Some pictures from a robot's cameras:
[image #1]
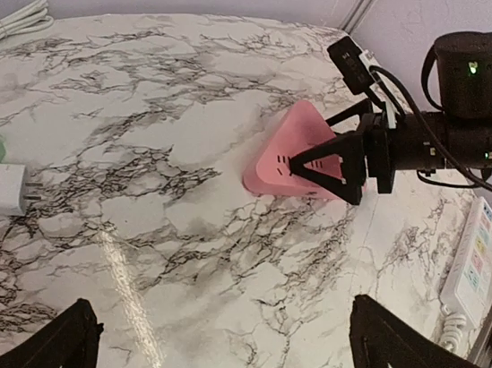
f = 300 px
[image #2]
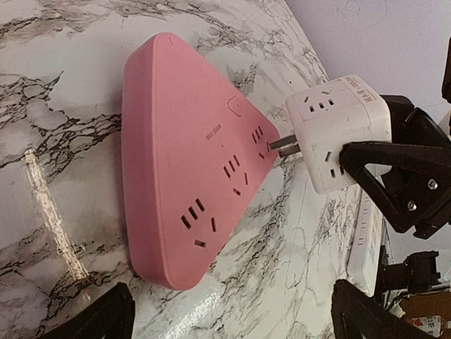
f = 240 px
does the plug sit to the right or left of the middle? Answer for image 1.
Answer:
left
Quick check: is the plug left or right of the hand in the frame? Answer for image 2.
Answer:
right
